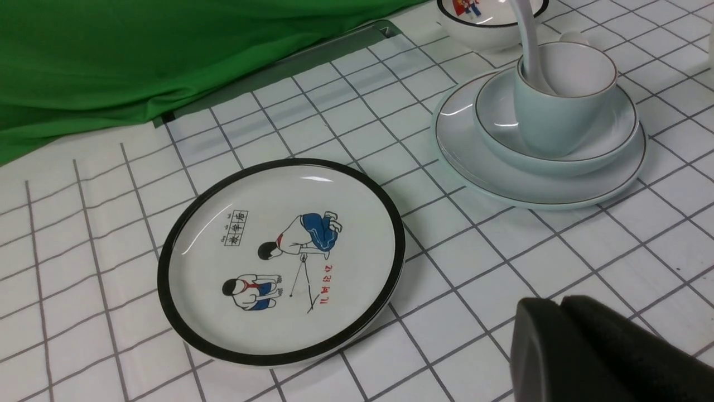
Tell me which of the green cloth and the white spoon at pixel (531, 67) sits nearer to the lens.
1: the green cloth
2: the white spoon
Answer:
2: the white spoon
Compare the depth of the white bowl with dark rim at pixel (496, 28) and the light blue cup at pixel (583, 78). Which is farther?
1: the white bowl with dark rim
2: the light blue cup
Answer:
1: the white bowl with dark rim
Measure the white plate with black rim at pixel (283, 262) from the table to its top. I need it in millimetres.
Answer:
23 mm
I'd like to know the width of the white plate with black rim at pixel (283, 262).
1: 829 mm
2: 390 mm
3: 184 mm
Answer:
3: 184 mm
